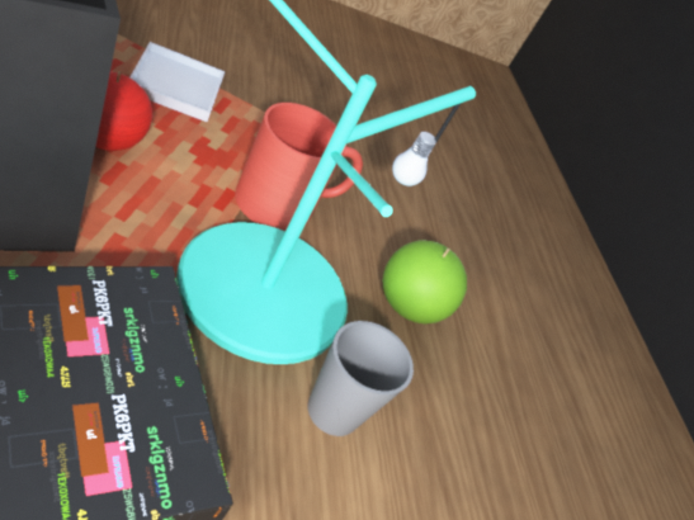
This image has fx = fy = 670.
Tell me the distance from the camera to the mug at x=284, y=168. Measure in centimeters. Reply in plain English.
The camera sees the mug at x=284, y=168 at a depth of 63.2 centimeters.
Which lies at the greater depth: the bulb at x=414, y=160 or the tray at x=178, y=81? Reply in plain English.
Of the bulb at x=414, y=160 and the tray at x=178, y=81, the one farther from the camera is the tray.
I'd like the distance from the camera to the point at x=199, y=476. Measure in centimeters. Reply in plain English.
Along the camera's viewing axis, the point at x=199, y=476 is 41.9 centimeters out.
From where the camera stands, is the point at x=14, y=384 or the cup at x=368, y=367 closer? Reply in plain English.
In the comparison between the point at x=14, y=384 and the cup at x=368, y=367, the closer to the camera is the point at x=14, y=384.
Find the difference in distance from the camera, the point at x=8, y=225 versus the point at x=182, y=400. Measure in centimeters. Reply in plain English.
Along the optical axis, the point at x=8, y=225 is offset behind the point at x=182, y=400 by 7.2 centimeters.
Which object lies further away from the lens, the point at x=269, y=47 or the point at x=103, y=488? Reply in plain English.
Checking the point at x=269, y=47 against the point at x=103, y=488, the farther from the camera turns out to be the point at x=269, y=47.
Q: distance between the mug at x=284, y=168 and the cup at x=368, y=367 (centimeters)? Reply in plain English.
From the mug at x=284, y=168 to the cup at x=368, y=367 it is 20.5 centimeters.
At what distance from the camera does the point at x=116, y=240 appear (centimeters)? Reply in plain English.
From where the picture was taken, the point at x=116, y=240 is about 59.4 centimeters away.
